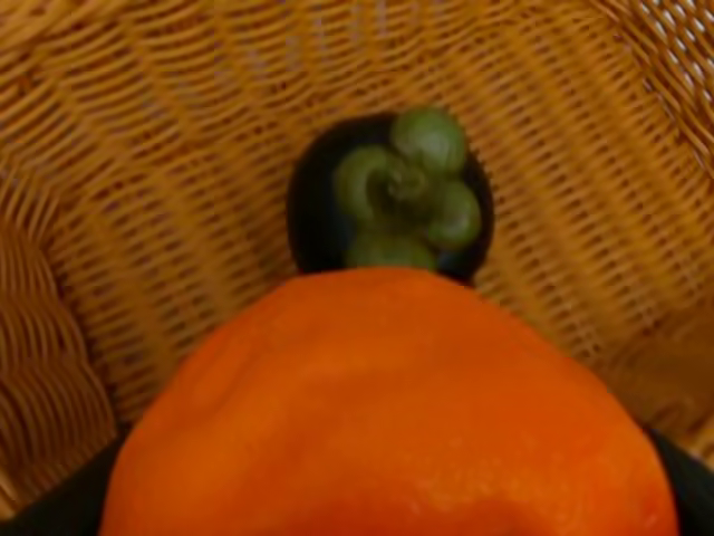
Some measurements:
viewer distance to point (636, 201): 251 mm
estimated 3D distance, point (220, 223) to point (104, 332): 49 mm
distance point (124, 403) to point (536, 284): 139 mm
